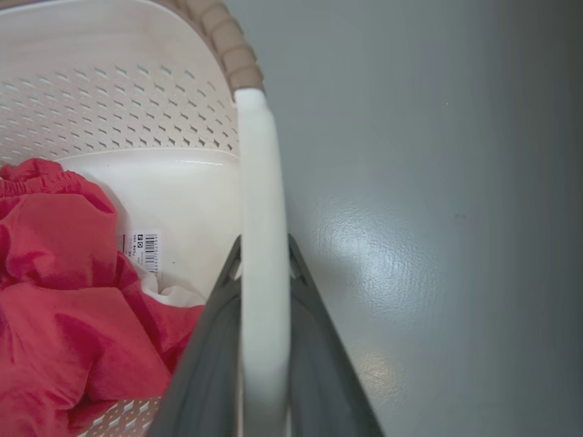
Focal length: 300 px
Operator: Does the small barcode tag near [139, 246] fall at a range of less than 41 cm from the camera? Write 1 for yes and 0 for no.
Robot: 1
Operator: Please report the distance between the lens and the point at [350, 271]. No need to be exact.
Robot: 22 cm
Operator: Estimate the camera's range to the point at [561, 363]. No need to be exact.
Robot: 20 cm
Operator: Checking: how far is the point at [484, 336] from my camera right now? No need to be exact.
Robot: 21 cm
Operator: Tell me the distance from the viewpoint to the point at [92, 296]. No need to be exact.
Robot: 15 cm
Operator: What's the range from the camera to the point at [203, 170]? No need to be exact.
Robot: 22 cm
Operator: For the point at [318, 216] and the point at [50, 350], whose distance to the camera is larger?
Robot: The point at [318, 216]
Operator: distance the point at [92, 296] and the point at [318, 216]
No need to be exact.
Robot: 15 cm
